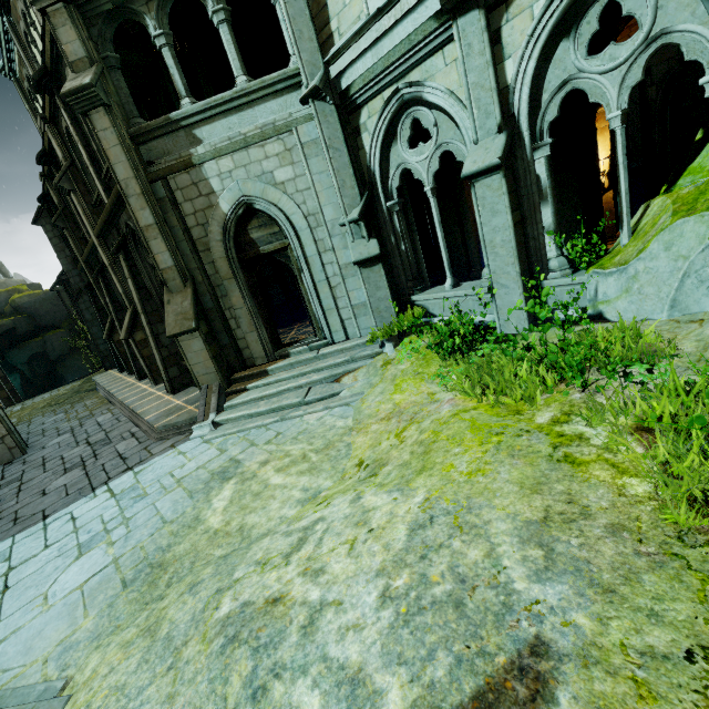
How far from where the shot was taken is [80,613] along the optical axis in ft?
13.8

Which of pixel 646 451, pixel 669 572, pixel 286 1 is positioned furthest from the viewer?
pixel 286 1

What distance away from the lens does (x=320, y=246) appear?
862 cm

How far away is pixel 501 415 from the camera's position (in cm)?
417

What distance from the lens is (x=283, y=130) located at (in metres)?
7.85

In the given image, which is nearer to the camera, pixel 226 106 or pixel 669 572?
pixel 669 572

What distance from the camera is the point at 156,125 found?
794 cm

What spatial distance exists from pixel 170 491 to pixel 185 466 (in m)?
0.73

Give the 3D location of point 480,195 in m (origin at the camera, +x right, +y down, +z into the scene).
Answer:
(2.09, -2.65, 5.90)

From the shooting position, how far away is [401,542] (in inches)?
115

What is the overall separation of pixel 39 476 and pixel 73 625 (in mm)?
6649

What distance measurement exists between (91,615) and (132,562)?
70 centimetres

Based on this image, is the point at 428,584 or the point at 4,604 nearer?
the point at 428,584

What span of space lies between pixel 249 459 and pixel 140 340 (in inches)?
351

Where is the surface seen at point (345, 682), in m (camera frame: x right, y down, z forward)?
(-0.06, 1.93, 2.08)

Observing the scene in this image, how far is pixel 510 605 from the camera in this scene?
2148 mm

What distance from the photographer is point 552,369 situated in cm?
447

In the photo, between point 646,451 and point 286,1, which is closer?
point 646,451

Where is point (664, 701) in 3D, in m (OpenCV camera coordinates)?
(1.37, 1.54, 1.57)

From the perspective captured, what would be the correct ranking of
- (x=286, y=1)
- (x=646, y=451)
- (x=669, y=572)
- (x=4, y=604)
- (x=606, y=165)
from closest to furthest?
(x=669, y=572), (x=646, y=451), (x=4, y=604), (x=286, y=1), (x=606, y=165)

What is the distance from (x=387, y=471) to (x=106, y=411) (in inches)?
506

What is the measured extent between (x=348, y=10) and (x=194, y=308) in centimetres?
678

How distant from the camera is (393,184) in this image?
791 centimetres
